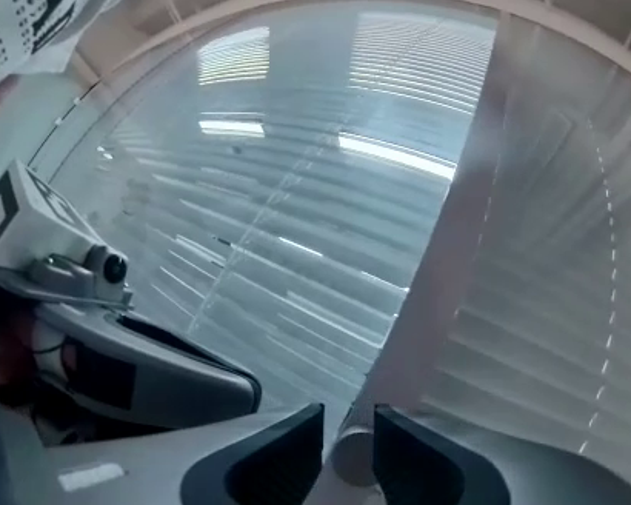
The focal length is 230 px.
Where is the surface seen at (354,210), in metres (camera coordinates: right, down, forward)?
(0.037, -0.041, 0.220)

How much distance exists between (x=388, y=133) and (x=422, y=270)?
18.9cm

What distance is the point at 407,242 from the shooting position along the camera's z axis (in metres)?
0.192

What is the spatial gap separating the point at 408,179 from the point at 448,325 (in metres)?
0.154

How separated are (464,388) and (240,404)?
0.471 feet

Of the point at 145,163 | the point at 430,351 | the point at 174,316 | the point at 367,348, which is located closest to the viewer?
the point at 430,351

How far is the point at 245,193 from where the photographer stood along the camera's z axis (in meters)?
0.269

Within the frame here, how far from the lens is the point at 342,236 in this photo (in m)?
0.212

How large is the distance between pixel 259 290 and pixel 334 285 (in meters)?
0.070

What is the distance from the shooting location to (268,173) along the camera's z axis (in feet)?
0.896

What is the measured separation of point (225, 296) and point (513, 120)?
37.1 centimetres

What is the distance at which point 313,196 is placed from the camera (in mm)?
241

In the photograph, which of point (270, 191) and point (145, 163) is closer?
point (270, 191)

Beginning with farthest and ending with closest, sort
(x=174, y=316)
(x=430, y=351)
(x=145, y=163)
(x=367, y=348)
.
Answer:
(x=145, y=163) → (x=174, y=316) → (x=367, y=348) → (x=430, y=351)

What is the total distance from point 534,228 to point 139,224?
0.477m

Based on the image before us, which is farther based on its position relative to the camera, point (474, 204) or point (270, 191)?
point (270, 191)

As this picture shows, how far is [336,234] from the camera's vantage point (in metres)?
0.214

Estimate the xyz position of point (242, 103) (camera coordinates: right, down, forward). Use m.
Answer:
(-0.126, -0.253, 0.369)

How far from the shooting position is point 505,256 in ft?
0.502

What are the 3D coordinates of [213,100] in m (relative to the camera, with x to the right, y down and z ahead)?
(-0.201, -0.297, 0.412)

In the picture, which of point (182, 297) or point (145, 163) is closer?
point (182, 297)

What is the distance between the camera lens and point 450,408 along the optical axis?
11.9cm

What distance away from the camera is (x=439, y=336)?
4.77 inches
